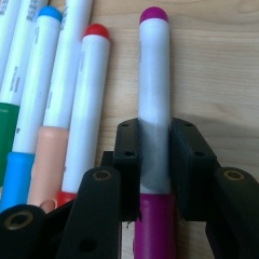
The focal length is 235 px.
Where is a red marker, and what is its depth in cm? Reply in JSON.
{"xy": [86, 101], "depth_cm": 11.9}
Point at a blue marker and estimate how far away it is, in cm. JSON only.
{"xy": [29, 108], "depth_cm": 12.7}
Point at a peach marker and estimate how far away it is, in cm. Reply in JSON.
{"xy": [59, 92], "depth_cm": 12.3}
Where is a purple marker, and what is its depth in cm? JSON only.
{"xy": [153, 81], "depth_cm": 9.6}
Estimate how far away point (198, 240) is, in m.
0.104
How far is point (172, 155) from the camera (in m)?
0.091
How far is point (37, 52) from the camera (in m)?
0.133
